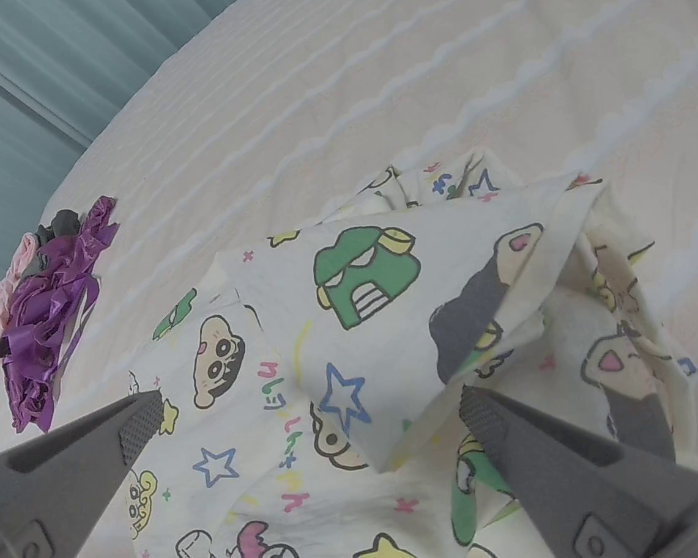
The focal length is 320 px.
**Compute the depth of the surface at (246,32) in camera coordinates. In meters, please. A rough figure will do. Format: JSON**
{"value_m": 0.50}

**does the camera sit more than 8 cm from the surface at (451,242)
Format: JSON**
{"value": true}

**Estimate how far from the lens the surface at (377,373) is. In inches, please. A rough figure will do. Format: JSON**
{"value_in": 4}

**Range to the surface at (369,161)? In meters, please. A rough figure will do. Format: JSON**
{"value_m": 0.22}

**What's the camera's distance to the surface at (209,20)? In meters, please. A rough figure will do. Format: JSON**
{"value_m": 0.97}

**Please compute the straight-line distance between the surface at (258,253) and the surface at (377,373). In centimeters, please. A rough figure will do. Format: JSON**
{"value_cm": 10}

